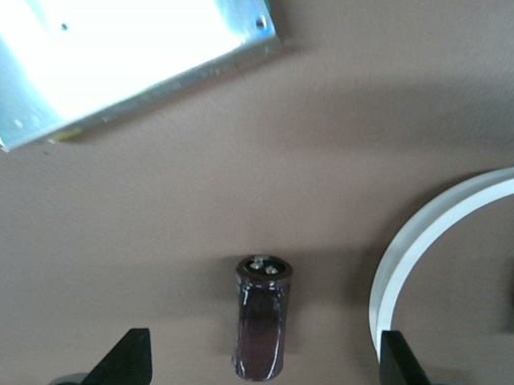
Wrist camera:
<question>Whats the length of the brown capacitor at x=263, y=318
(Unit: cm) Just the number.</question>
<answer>6.8</answer>
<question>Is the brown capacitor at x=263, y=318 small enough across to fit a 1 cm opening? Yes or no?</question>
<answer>No</answer>
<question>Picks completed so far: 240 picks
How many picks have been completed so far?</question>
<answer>240 picks</answer>
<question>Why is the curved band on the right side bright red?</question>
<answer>It isn't red; the curved band on the right is white.</answer>
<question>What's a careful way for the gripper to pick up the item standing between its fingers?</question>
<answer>Close gently around its smooth sides and lift straight up, treating it as possibly charged if it is a capacitor.</answer>
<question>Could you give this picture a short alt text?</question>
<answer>A dark, glossy cylinder stands on a brownish surface between black gripper tips, with a shiny metal piece and a white curved band nearby.</answer>
